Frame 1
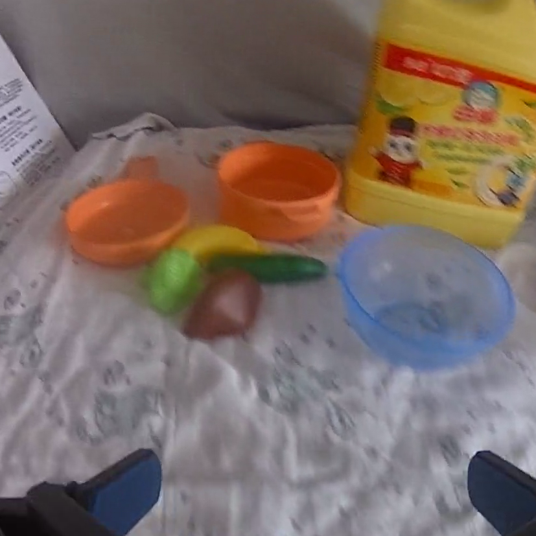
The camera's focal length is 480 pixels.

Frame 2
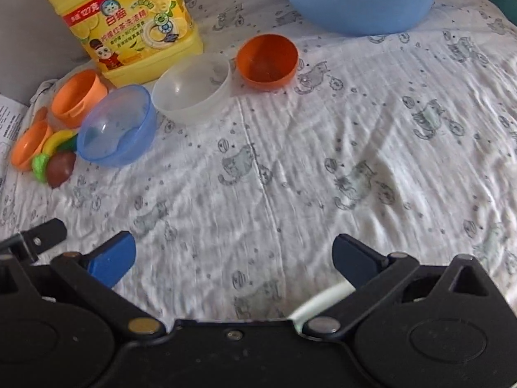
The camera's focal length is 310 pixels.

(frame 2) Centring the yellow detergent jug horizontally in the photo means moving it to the right.
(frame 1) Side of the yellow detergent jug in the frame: right.
